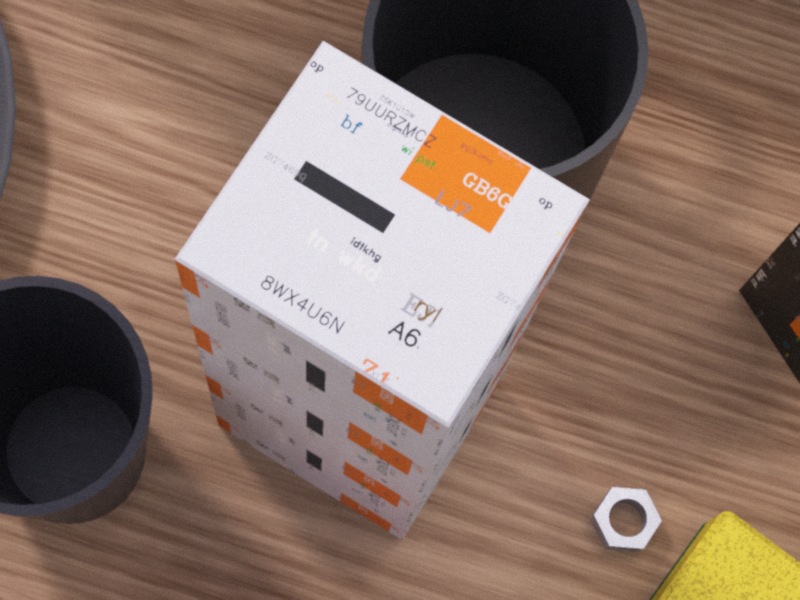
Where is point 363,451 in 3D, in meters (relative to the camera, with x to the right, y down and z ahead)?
(-0.010, 0.041, 0.491)

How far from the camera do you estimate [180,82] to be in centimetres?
63.6

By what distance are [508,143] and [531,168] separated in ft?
0.713

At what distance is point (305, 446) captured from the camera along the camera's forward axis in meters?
0.540

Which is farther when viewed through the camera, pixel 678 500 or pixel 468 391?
pixel 678 500

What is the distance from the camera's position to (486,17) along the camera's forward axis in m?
0.608

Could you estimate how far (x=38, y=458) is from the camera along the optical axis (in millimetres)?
597

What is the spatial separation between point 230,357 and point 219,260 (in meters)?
0.075

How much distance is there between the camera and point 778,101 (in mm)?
645

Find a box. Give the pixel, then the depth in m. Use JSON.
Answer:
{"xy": [368, 285], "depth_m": 0.408}

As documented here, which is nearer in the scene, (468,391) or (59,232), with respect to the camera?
(468,391)

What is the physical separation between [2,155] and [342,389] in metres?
0.222

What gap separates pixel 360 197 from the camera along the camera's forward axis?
1.354 feet

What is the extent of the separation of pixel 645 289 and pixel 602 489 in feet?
0.234

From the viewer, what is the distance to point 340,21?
0.645m

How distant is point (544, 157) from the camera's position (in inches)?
24.86

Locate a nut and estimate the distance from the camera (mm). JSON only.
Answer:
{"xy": [644, 511], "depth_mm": 598}

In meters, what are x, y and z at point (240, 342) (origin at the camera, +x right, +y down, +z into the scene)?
(-0.040, 0.011, 0.452)

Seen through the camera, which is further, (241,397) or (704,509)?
(704,509)
